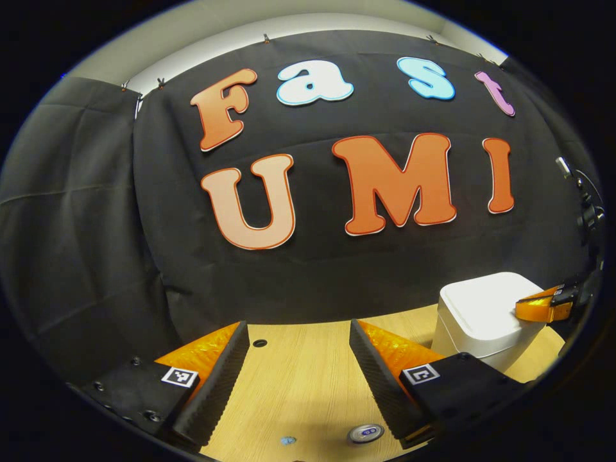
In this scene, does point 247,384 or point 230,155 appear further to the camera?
point 230,155

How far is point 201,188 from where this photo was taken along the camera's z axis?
59.3 centimetres

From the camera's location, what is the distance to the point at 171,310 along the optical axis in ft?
1.892

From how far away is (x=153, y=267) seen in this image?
558 mm

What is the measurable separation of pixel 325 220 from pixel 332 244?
77 mm

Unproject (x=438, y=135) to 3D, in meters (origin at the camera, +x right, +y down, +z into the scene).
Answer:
(0.370, -0.301, 0.424)

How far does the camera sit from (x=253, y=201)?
55.5 cm

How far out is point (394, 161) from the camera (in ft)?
1.507

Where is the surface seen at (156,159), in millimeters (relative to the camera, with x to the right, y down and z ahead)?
(-552, -304, 551)

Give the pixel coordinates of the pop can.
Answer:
[365, 434]

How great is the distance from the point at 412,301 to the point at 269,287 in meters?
0.458

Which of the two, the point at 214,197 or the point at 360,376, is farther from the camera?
the point at 214,197

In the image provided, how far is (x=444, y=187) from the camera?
1.477 ft

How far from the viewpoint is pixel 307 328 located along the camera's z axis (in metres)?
0.589

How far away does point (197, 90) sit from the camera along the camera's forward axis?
0.521 meters

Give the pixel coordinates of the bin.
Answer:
[482, 314]

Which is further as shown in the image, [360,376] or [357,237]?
[357,237]

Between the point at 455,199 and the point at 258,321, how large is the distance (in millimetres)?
761

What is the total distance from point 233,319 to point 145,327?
0.329 metres
